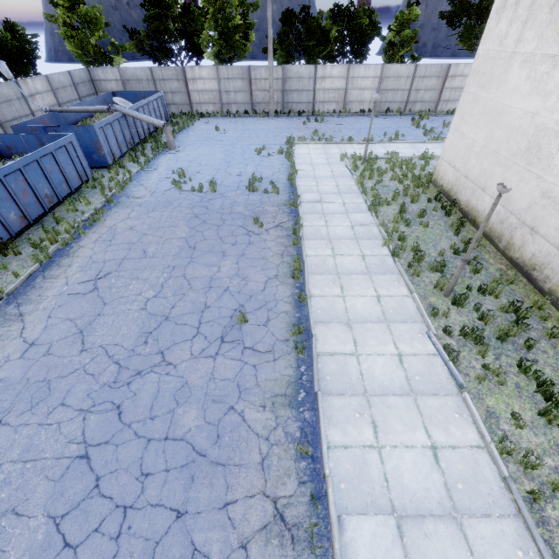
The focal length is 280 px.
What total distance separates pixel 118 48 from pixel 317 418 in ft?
115

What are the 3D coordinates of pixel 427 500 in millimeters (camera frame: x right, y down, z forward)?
(2454, 3670, 4633)

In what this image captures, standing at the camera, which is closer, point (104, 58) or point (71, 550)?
point (71, 550)

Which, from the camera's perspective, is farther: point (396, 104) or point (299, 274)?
point (396, 104)

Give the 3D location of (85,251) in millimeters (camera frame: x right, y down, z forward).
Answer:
(-7018, -1025, 10094)

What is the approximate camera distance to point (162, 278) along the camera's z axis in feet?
29.3

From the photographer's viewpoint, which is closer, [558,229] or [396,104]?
[558,229]

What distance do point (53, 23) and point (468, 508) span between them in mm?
39828

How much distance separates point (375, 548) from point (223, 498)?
2.45m

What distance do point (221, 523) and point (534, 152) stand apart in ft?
40.1

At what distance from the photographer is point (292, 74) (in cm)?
2489

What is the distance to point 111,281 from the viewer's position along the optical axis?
8828 millimetres

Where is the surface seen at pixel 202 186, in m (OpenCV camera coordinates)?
(-3.81, -4.59, 13.78)

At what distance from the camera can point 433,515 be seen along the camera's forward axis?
14.7ft

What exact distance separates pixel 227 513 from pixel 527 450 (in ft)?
18.1

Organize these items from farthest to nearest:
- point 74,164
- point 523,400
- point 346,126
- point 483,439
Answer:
point 346,126 > point 74,164 > point 523,400 > point 483,439

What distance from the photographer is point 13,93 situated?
58.4ft

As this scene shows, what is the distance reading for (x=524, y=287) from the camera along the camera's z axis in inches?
332

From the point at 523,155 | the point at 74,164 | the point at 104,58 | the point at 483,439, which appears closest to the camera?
the point at 483,439

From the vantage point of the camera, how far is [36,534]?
14.3 ft

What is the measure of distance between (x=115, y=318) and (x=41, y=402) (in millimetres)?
2390

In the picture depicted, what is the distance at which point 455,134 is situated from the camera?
12.2 m

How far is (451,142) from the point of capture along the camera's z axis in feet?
41.2
